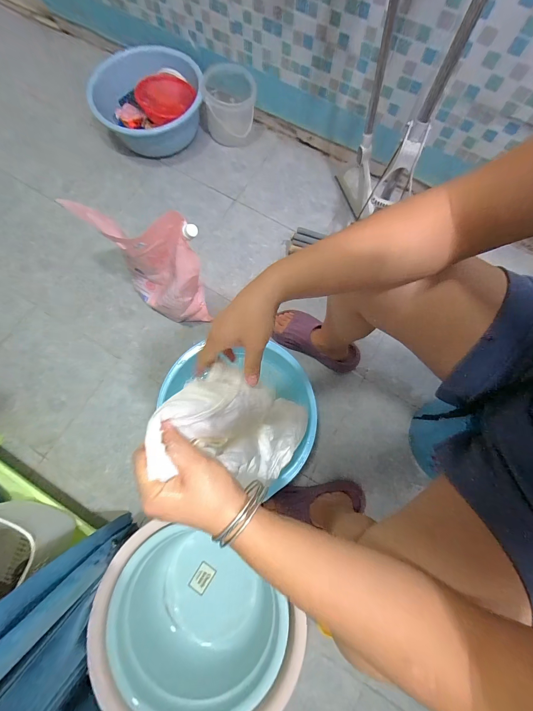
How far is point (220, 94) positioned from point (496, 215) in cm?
111.4

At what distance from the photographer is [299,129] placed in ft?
3.133

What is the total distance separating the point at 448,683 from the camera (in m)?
0.194

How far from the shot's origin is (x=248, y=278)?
2.819 ft

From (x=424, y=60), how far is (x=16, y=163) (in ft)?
4.139

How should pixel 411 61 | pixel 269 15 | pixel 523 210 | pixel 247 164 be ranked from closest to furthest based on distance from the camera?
pixel 523 210 → pixel 411 61 → pixel 269 15 → pixel 247 164

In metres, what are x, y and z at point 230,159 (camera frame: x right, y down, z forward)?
(-0.123, -0.670, 0.990)

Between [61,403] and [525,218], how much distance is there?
0.959m

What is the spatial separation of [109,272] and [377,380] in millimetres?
839

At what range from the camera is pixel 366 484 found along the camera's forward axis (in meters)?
0.721

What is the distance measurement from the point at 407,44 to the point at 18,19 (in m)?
1.730

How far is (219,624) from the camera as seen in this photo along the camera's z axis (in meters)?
0.648

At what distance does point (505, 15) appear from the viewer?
21.25 inches

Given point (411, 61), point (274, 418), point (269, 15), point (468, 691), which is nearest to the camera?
point (468, 691)

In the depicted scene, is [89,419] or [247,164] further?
[247,164]

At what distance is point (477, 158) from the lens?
2.489 ft

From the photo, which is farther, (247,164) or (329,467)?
(247,164)

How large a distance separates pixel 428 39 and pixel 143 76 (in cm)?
88.1

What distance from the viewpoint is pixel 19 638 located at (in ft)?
1.118

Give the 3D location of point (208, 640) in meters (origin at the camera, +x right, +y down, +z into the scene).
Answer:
(-0.126, 0.614, 0.624)

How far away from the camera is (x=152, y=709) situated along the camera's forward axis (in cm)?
51.3

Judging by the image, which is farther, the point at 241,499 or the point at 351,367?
the point at 351,367

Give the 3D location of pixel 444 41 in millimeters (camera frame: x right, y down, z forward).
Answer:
(387, -683, 630)
